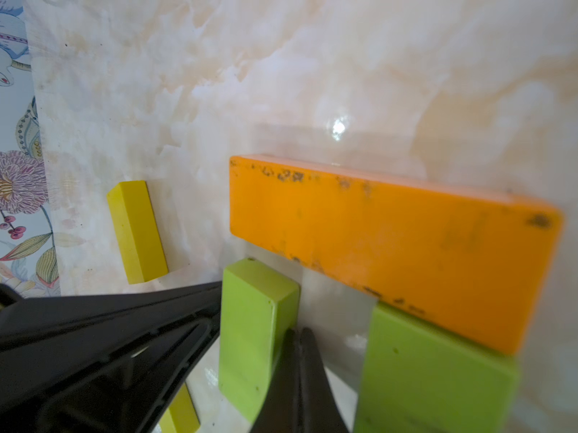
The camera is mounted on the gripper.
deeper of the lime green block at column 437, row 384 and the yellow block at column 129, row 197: The yellow block.
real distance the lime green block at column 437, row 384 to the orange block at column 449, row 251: 2.9 centimetres.
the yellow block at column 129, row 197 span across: 2.8 centimetres.
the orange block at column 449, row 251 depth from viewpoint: 5.2 centimetres.
